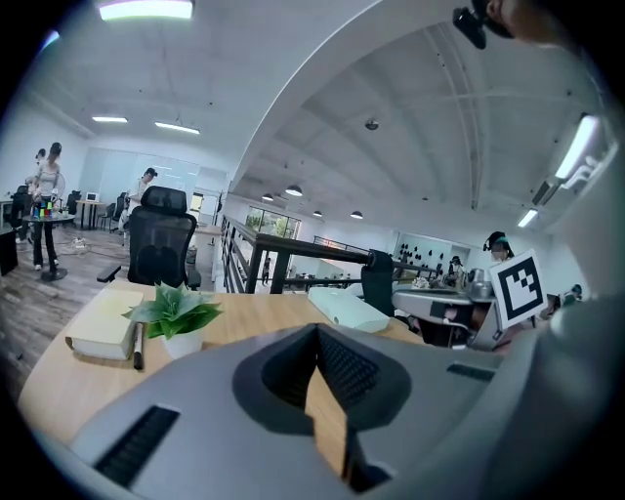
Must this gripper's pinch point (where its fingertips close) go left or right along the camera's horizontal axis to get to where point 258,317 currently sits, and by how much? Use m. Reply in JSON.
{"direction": "left", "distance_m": 0.196}

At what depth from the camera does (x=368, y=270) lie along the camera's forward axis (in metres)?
1.029

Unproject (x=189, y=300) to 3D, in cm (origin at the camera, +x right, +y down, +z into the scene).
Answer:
(-24.5, 9.7, 23.7)

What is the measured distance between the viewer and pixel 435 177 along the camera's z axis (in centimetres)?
323.9

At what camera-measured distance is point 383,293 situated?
1.092 metres

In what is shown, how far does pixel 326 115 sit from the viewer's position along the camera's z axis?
8.068 feet

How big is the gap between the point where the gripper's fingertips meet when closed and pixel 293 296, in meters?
0.639

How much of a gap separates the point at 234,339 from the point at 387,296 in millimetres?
1150

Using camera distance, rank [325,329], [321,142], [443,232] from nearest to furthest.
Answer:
[325,329] < [321,142] < [443,232]

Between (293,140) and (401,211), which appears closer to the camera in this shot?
(293,140)

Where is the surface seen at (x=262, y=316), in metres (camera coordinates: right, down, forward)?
(-0.178, 0.232, 0.483)

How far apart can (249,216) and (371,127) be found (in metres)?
6.553

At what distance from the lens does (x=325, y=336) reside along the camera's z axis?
0.310ft

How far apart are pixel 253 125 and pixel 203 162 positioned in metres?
1.981

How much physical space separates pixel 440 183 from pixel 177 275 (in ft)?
19.374

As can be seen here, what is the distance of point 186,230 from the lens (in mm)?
927

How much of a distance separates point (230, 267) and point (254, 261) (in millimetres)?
1140

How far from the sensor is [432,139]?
204.5 centimetres

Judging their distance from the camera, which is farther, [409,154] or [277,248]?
[409,154]

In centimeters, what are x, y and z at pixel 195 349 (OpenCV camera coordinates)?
(-25.2, 21.1, 23.3)

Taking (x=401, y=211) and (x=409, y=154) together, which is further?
(x=401, y=211)

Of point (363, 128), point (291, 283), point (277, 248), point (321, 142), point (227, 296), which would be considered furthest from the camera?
point (321, 142)

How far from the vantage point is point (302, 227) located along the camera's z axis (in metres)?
7.503

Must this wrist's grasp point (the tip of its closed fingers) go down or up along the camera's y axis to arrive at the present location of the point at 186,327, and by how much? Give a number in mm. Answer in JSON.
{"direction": "down", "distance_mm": 87}

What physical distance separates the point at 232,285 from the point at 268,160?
5183mm

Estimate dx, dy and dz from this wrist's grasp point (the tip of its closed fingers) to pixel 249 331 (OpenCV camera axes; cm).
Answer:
(-19.6, 18.6, 27.9)

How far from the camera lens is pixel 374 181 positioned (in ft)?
15.698
